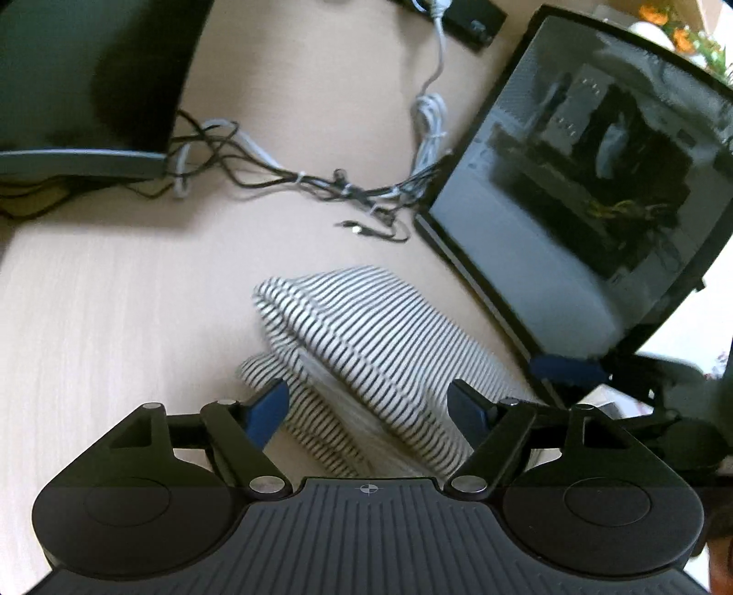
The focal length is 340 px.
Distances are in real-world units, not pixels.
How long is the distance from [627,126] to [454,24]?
0.883ft

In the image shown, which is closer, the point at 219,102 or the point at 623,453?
the point at 623,453

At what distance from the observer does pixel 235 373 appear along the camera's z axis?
0.216m

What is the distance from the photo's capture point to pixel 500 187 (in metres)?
0.398

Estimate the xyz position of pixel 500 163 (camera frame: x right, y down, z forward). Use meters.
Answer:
(0.169, -0.181, 0.396)

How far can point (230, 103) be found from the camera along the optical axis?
347 millimetres

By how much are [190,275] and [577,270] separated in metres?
0.372

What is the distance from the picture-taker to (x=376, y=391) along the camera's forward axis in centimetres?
14.1

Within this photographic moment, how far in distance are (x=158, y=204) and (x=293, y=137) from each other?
0.206m

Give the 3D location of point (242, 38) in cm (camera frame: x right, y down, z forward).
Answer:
(-14.9, -30.9, 29.2)

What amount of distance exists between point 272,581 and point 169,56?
242 millimetres

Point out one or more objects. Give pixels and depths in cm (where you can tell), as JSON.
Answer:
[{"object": "striped garment", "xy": [367, 348]}, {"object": "dark glass-sided computer case", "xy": [596, 192]}, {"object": "pale wooden table", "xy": [115, 321], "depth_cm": 19.3}, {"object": "dark monitor", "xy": [83, 78]}]

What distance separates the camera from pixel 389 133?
47.1 cm

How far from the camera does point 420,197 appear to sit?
53.1 cm

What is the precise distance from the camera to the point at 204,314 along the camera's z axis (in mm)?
239

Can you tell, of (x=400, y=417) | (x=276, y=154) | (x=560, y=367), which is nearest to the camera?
(x=400, y=417)

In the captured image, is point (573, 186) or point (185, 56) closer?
point (185, 56)

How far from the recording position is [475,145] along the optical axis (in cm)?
42.8
